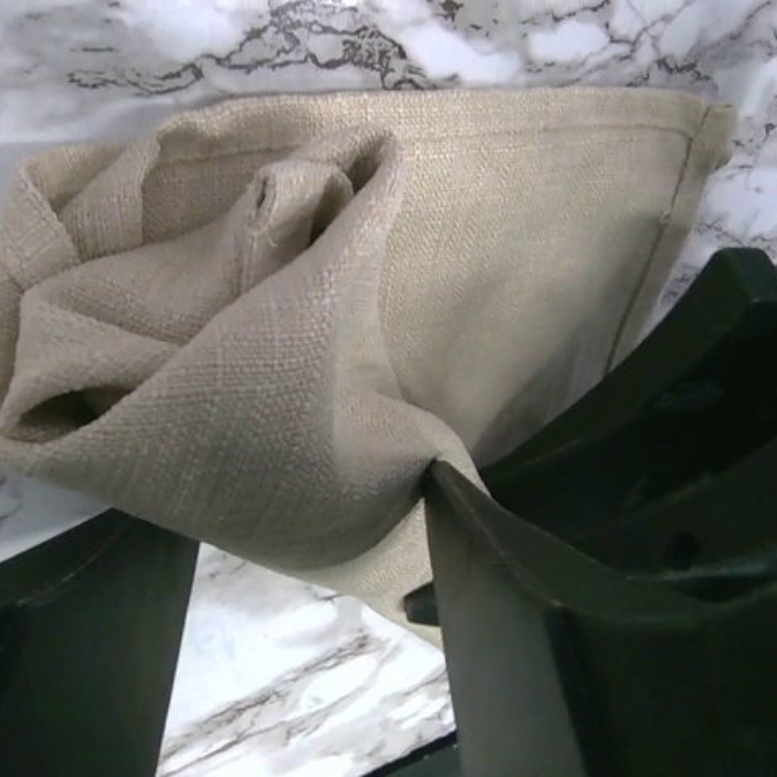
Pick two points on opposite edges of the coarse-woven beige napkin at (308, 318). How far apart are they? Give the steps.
Physical span ≈ 9.3 cm
Edges: (218, 545), (398, 93)
Span in the image = √((398 - 218)² + (545 - 93)²) = 487 px
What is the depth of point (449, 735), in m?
0.343
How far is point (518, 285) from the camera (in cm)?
17.5
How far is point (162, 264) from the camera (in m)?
0.102
